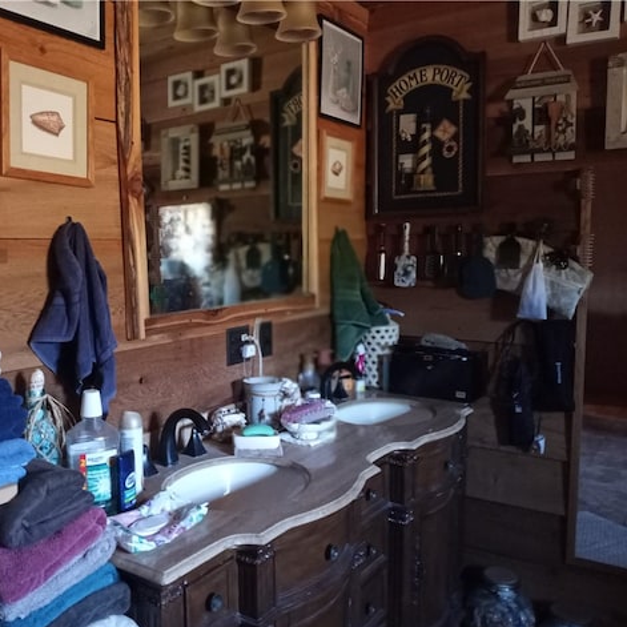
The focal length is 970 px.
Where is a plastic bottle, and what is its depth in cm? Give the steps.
Location: (93, 449)
Edges: (87, 390), (103, 507)
Apparent size = √((103 - 87)² + (507 - 390)²) = 118 px
Actual size ≈ 29.3 cm
Depth = focal length · actual size / apparent size = 970 · 29.3 / 118 = 240.9 cm
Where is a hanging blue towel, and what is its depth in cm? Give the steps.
Location: (76, 316)
Edges: (67, 221), (103, 412)
Apparent size = √((103 - 67)² + (412 - 221)²) = 194 px
Actual size ≈ 50.1 cm
Depth = focal length · actual size / apparent size = 970 · 50.1 / 194 = 250.5 cm
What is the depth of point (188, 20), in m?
3.036
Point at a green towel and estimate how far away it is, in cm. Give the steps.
Location: (350, 298)
Edges: (342, 229), (349, 358)
Apparent size = √((349 - 342)² + (358 - 229)²) = 129 px
Actual size ≈ 50.0 cm
Depth = focal length · actual size / apparent size = 970 · 50.0 / 129 = 376.0 cm
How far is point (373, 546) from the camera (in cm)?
285.7
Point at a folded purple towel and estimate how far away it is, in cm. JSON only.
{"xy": [27, 559], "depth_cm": 197.4}
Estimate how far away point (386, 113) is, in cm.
392.1
